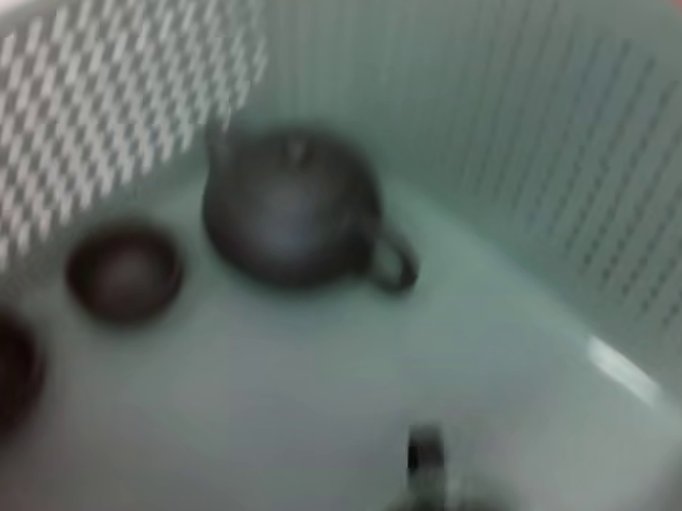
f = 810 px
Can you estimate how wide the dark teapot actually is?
8.1 cm
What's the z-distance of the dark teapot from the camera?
35.3 cm
